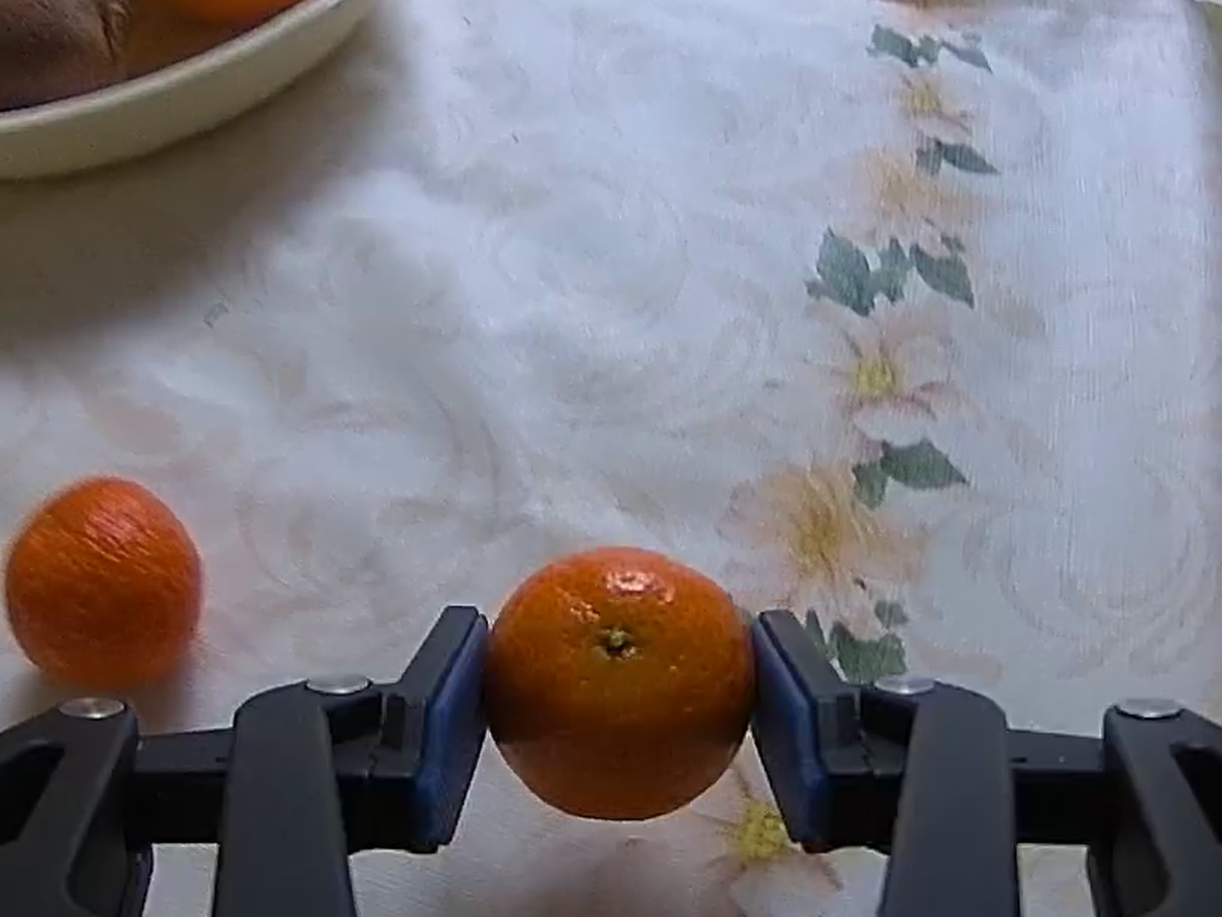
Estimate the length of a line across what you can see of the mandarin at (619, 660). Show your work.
Actual size: about 3.3 cm
Edge pixels: (619, 547), (619, 821)
Size in pixels = 821 - 547 = 274 px
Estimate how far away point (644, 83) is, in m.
0.284
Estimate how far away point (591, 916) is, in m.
0.156
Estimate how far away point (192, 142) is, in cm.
26.5
